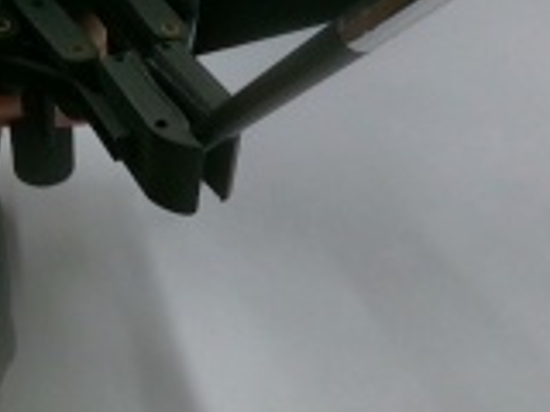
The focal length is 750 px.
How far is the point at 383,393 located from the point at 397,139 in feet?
0.55

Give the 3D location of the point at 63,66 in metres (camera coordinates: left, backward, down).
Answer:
(0.053, -0.186, -0.035)

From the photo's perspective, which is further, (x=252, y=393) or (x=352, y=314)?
(x=352, y=314)

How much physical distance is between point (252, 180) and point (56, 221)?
0.333 feet

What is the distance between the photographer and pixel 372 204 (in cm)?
34.0

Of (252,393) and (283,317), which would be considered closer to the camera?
(252,393)

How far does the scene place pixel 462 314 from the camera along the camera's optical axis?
274mm

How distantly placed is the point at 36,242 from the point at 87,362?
0.326 ft

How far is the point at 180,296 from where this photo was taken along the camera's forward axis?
1.019 ft

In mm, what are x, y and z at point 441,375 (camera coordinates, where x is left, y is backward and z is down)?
(-56, -252, 57)

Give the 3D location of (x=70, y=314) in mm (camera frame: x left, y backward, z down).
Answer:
(86, -316, 45)

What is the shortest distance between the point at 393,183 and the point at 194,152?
0.642 ft

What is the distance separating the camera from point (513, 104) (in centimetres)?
39.1

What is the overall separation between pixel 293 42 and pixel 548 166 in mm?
234

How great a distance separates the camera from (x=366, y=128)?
0.40 m

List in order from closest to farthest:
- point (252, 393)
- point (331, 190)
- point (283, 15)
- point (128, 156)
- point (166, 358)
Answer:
1. point (128, 156)
2. point (252, 393)
3. point (166, 358)
4. point (331, 190)
5. point (283, 15)

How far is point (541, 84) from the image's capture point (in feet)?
1.32

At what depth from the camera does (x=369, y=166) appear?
366 mm

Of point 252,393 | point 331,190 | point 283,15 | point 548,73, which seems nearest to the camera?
point 252,393

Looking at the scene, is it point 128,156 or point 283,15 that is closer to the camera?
point 128,156

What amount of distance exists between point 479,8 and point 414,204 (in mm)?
232

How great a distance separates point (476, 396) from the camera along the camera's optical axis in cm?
24.2

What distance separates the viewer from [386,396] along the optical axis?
9.80 inches
